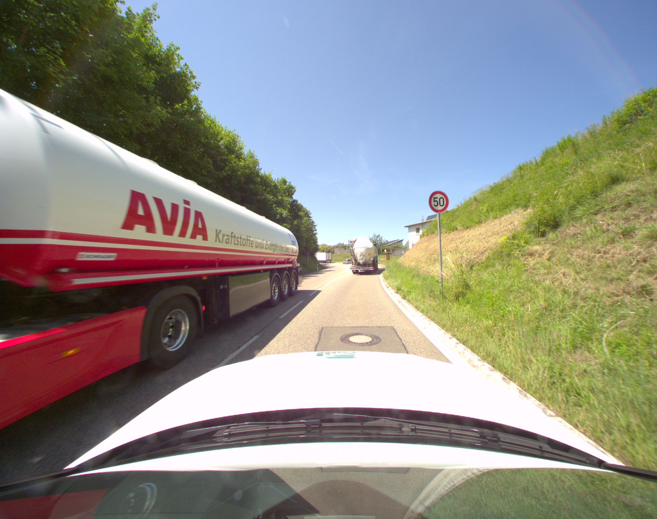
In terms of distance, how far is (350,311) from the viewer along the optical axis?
7227mm

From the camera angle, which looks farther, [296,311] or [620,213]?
[296,311]

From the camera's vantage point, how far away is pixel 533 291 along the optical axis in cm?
411

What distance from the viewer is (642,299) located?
287cm

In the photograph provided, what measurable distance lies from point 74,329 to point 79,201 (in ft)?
4.65

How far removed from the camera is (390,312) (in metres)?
6.92

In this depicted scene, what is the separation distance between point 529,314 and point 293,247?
8.96 metres

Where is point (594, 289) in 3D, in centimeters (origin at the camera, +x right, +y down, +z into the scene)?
(366, 44, 345)

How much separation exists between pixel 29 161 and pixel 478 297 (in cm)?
735

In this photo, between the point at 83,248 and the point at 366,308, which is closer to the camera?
the point at 83,248

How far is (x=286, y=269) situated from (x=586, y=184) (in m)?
10.0

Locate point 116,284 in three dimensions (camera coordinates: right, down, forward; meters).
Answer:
(-2.92, 0.35, 3.32)

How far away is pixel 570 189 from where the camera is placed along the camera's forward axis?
6484mm

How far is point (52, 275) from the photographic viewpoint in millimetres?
3196

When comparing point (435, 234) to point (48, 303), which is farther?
point (435, 234)

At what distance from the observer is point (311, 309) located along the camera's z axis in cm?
763

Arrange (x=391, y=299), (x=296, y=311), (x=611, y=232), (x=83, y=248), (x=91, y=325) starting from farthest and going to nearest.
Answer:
(x=391, y=299)
(x=296, y=311)
(x=611, y=232)
(x=83, y=248)
(x=91, y=325)

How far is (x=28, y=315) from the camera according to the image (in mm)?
2635

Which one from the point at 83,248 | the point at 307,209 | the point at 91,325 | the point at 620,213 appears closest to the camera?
the point at 91,325

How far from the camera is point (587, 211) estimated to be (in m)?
5.71

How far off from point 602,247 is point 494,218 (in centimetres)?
878

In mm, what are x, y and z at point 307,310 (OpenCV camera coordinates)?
(-781, 1570, 7403)

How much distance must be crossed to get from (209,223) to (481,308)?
5514mm
